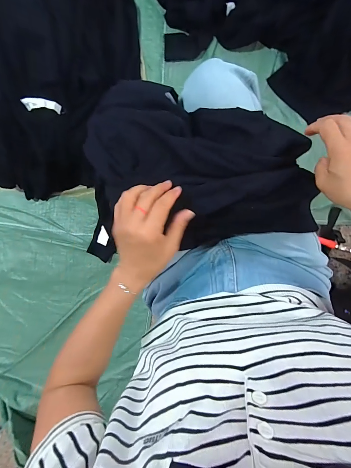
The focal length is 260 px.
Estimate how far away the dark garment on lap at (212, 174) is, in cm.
41.5
